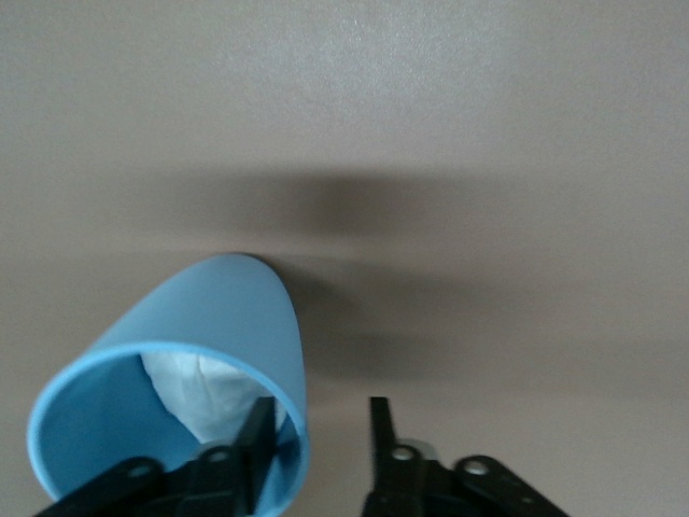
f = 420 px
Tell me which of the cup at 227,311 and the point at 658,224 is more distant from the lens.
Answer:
point at 658,224
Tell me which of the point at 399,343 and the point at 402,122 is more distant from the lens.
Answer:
point at 399,343
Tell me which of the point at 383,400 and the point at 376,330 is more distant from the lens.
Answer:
point at 376,330
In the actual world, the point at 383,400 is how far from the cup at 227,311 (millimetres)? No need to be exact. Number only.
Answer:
66
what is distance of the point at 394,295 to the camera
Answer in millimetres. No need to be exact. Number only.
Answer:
215
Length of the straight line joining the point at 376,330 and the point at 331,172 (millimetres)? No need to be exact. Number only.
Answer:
85
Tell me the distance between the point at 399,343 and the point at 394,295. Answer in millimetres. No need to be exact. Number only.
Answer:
28
